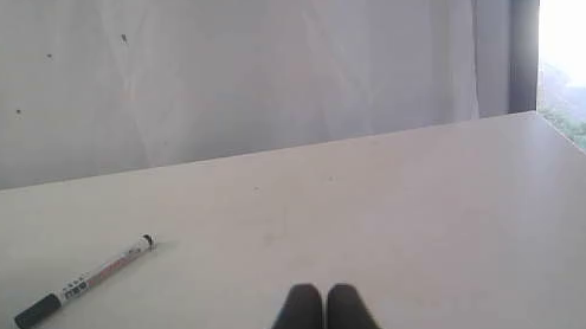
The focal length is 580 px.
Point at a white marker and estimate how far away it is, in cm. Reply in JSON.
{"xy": [89, 279], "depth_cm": 51.7}
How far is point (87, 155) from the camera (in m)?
0.76
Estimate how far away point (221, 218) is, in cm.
60.2
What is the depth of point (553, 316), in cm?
40.1
